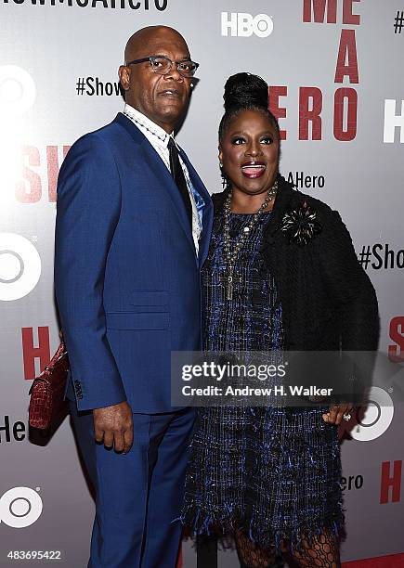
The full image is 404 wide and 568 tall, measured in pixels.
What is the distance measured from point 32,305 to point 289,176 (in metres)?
1.11

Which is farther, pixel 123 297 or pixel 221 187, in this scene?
pixel 221 187

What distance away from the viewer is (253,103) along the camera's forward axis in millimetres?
1859

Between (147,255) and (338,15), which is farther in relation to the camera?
(338,15)

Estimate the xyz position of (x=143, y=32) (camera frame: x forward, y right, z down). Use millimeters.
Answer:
(1688, -169, -727)

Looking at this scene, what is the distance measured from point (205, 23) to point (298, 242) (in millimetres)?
984

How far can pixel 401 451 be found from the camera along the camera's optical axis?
100 inches

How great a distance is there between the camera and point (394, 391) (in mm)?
2488

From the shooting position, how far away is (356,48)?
7.43 feet

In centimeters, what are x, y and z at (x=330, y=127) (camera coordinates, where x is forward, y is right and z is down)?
(229, 50, -62)

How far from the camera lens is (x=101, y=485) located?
1647 mm

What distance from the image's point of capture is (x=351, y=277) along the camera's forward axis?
1.72m

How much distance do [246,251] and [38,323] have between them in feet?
2.97

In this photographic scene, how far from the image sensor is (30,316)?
2186 millimetres

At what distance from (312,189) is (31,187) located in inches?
42.6

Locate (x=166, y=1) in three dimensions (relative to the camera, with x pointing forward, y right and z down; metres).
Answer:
(2.10, -0.13, -1.02)

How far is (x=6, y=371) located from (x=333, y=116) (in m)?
1.60

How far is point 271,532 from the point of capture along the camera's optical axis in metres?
1.76

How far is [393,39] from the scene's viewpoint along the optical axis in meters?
2.30

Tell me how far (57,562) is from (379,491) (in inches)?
54.7

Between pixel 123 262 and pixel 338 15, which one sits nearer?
pixel 123 262
